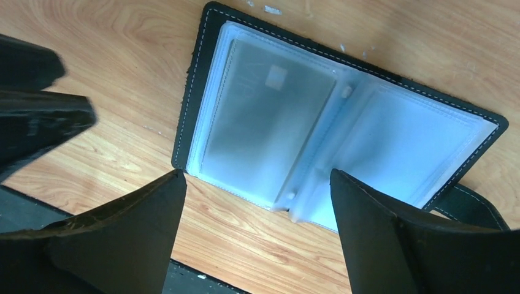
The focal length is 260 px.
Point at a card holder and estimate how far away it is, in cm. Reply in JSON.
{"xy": [295, 113], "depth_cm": 13.8}
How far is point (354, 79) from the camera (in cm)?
12.5
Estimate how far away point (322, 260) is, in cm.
19.7
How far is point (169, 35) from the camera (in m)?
0.14
